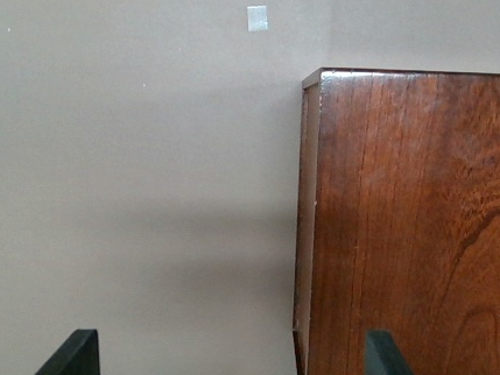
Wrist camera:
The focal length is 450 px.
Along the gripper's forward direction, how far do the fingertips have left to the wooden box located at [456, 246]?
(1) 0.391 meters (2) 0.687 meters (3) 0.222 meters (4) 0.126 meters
(3) 0.222 meters

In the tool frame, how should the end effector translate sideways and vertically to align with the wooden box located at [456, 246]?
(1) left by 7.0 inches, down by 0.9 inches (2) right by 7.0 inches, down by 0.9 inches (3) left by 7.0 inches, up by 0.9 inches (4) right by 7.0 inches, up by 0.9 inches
(2) right by 7.0 inches, down by 0.9 inches

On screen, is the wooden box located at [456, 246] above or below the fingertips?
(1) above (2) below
(1) above

